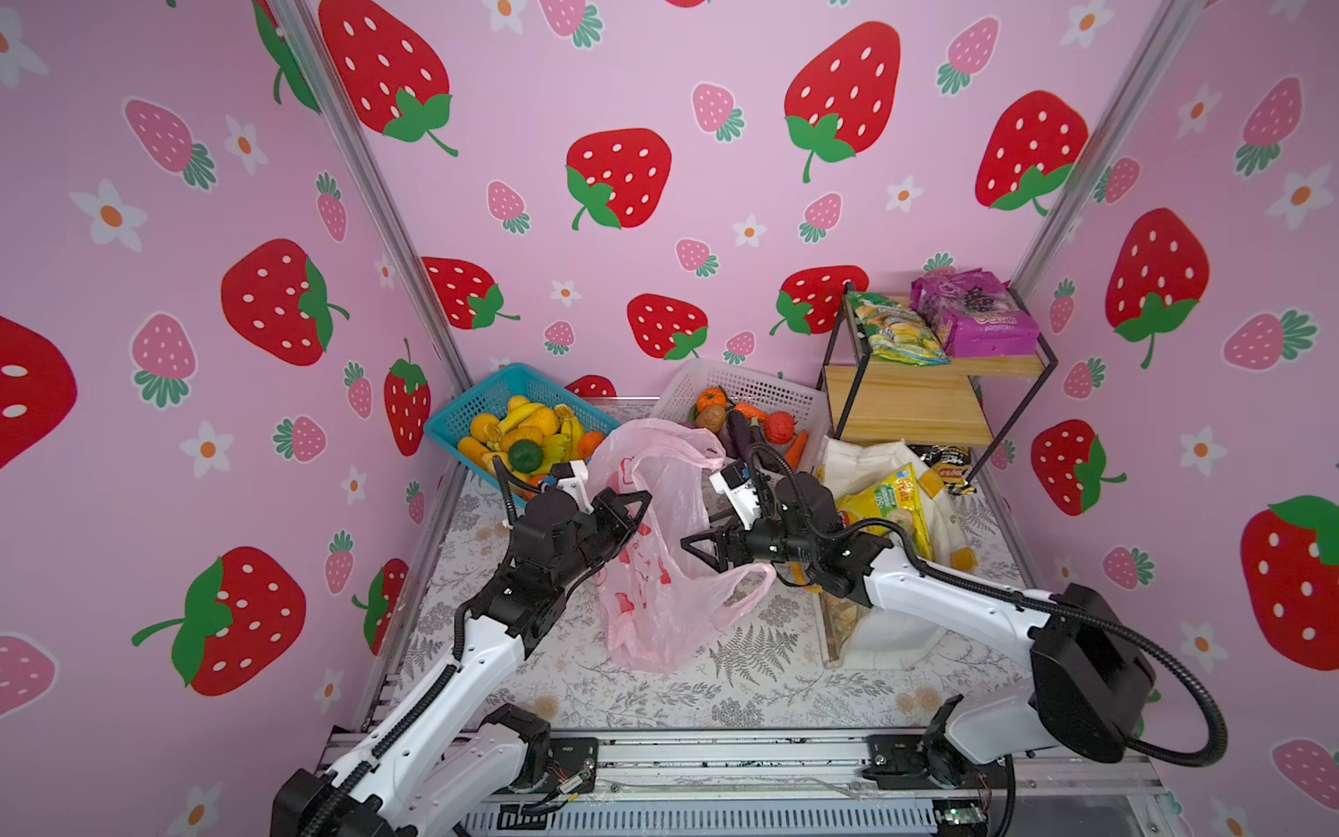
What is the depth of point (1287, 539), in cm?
57.4
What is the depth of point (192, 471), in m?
0.571
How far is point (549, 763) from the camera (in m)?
0.748
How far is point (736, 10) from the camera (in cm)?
72.2
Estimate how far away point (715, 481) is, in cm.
71.2
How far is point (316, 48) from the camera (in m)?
0.717
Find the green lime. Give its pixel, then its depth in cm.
(526, 456), 101.1 cm
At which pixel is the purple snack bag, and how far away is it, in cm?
(974, 312), 80.2 cm
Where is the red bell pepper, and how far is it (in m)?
(780, 427), 1.109 m
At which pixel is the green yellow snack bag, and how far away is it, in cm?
(895, 334), 79.9 cm
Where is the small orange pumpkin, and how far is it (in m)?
(710, 397), 1.186 m
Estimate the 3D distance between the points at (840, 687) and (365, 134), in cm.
117.9
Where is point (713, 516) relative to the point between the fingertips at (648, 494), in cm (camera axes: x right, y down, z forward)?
9.9, 3.3, 0.8
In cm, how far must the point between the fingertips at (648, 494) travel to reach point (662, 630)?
21.0
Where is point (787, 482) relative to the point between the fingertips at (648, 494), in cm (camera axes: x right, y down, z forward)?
18.8, -2.5, -10.5
